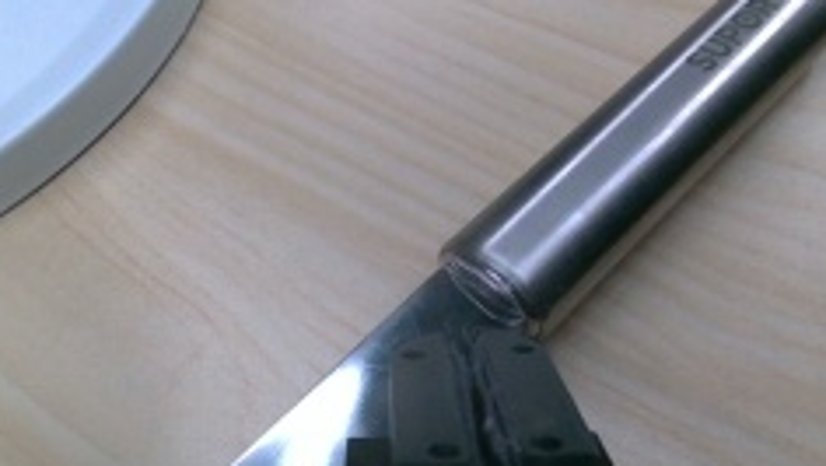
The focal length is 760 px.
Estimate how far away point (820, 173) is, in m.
0.143
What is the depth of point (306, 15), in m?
0.169
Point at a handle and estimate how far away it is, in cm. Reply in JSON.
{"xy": [568, 218], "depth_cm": 11.2}
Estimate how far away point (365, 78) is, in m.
0.159
